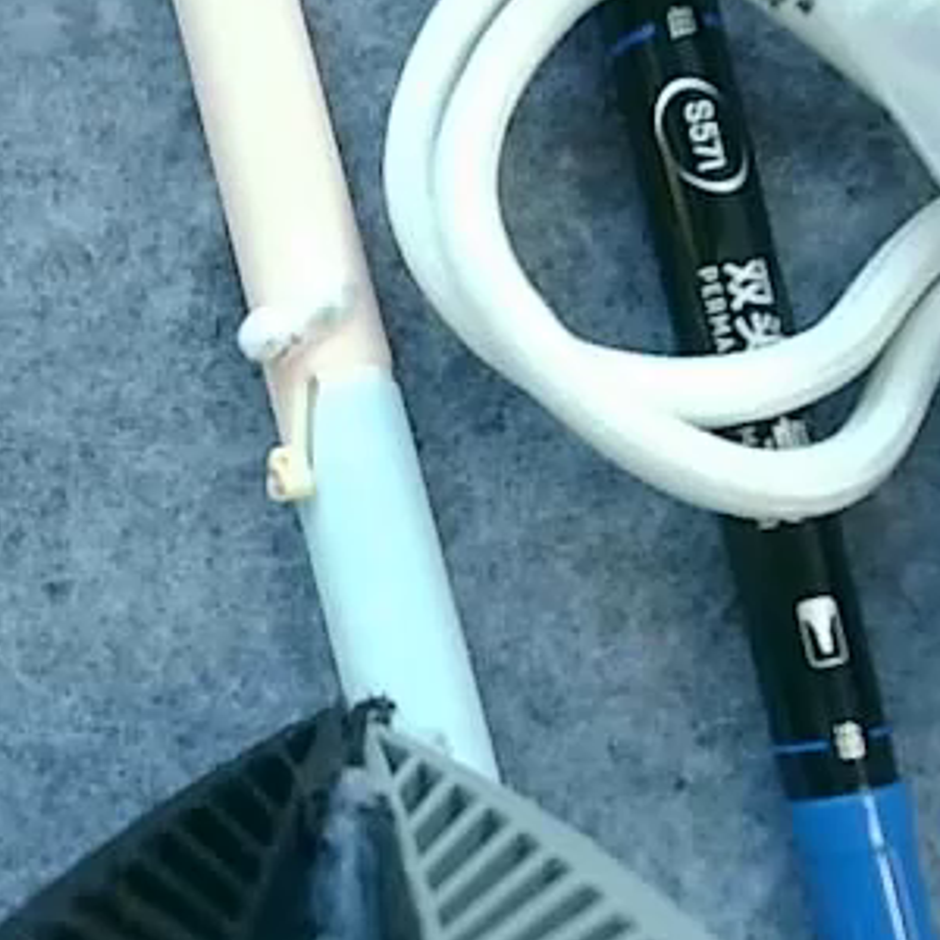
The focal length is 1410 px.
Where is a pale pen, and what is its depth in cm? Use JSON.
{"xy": [283, 155], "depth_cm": 13.0}
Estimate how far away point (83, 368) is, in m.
0.141
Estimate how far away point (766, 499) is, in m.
0.118
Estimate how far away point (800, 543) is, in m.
0.123
